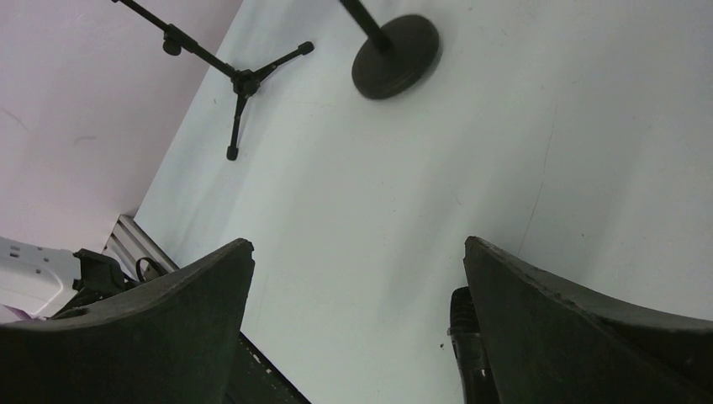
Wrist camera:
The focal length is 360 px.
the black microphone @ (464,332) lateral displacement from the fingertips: 75 mm right
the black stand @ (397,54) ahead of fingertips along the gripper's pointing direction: 305 mm
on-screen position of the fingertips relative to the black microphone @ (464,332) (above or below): above
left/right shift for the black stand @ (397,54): 43 mm right
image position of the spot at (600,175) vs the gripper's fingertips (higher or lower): higher
